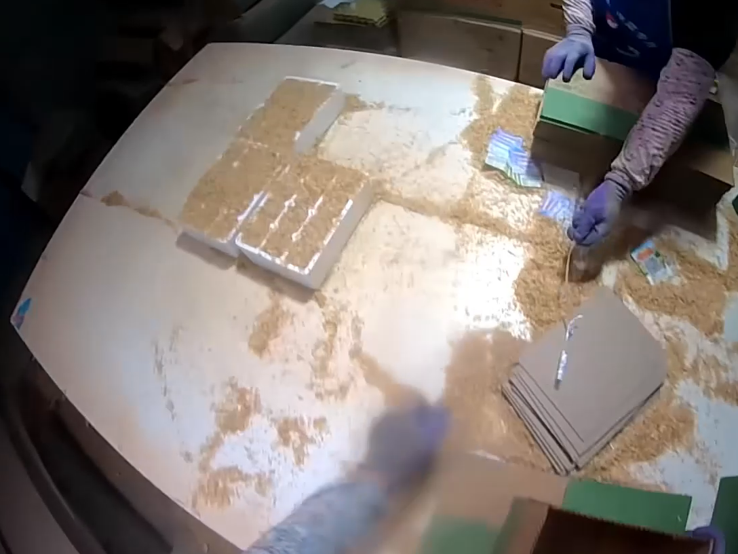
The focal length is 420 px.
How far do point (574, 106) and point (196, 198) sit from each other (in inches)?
32.59

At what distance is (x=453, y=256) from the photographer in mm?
777

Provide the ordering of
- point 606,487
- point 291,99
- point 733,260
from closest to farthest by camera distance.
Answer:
1. point 606,487
2. point 733,260
3. point 291,99

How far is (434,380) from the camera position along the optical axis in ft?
2.23

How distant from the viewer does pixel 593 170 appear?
2.586 ft

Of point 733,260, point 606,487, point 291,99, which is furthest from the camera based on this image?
point 291,99

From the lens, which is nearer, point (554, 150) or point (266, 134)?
point (554, 150)

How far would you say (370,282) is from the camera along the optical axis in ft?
2.60

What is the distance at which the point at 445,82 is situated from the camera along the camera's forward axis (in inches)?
39.92

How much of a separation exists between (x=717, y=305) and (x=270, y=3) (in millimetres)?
2470

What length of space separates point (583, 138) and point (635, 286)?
0.35 m

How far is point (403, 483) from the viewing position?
0.48 meters

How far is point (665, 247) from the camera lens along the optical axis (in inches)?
27.39

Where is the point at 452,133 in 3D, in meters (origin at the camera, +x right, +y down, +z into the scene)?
(0.186, -0.334, 0.914)

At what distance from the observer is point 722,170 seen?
1.912 ft

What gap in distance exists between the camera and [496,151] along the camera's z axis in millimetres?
847

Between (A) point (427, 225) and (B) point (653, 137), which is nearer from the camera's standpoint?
(B) point (653, 137)

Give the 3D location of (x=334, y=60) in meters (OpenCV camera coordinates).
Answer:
(-0.121, -0.639, 1.125)

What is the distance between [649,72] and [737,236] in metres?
0.44

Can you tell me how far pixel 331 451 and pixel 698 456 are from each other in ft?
2.18

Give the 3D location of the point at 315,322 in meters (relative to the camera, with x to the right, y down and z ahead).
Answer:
(-0.101, 0.083, 0.770)

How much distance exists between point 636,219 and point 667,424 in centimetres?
42.1
